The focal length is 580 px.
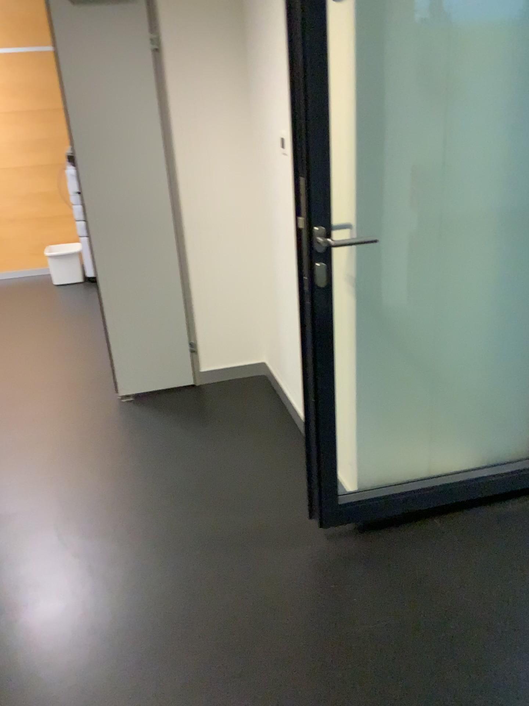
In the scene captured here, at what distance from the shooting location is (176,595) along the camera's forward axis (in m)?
1.81

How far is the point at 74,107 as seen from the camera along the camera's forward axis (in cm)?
270

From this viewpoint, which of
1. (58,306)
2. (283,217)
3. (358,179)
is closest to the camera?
(358,179)

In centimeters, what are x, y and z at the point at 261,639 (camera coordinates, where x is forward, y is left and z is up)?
(164, 0, -83)

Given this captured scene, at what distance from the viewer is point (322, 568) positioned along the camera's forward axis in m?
1.87

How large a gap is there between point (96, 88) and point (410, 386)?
1.96 meters

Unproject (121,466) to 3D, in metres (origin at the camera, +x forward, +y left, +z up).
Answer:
(2.55, 0.62, -0.53)

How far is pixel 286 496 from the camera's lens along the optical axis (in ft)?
7.37

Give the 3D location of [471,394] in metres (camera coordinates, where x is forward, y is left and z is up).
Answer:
(2.06, -0.74, -0.17)

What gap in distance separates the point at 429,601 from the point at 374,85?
1.48m

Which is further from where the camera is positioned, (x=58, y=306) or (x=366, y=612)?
(x=58, y=306)

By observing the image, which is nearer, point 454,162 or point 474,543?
point 454,162

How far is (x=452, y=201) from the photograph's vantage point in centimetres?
179

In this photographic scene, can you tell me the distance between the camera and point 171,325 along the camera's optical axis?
320 cm

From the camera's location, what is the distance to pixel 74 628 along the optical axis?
5.68ft

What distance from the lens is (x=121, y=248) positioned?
2963 millimetres

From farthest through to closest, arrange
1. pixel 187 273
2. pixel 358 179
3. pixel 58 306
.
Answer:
1. pixel 58 306
2. pixel 187 273
3. pixel 358 179

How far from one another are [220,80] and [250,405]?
63.1 inches

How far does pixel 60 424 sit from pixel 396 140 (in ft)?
7.06

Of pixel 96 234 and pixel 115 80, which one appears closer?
pixel 115 80

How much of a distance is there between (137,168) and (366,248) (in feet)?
5.04

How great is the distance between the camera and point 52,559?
6.61 ft

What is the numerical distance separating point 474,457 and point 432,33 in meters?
1.43
